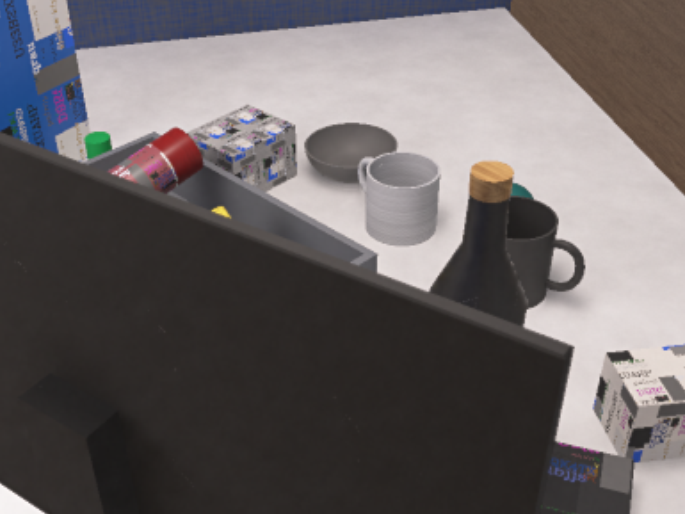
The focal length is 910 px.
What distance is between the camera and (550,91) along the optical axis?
1449mm

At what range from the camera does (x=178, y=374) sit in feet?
1.45

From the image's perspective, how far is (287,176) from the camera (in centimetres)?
123.2

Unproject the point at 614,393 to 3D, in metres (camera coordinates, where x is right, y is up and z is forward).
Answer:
(0.241, -0.123, 0.838)

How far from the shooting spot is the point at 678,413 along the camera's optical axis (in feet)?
2.64

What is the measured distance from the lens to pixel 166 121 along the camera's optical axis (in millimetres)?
1380

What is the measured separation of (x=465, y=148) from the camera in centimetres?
130.5

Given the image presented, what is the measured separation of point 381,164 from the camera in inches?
44.54

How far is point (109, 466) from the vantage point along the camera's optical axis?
502mm

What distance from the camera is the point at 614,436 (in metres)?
0.85
